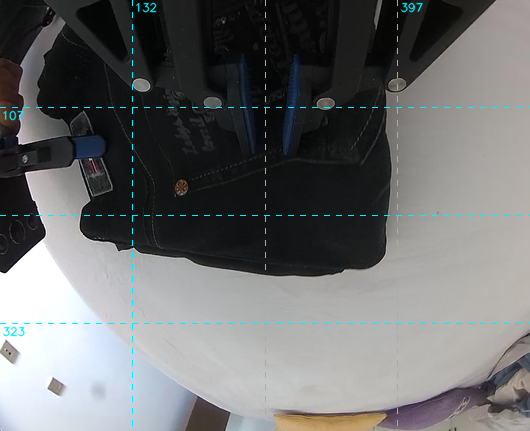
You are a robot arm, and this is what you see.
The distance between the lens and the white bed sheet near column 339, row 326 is 28.7 centimeters.
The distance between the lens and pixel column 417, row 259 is 20.1 centimeters.
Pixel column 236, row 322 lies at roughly 31.7 centimeters from the camera.
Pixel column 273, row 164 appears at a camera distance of 14.3 centimeters.
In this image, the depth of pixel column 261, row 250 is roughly 17.2 centimeters.
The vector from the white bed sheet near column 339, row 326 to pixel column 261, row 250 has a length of 20.2 centimeters.
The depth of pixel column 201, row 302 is 30.1 centimeters.
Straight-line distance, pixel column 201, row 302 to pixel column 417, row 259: 27.3 centimeters.
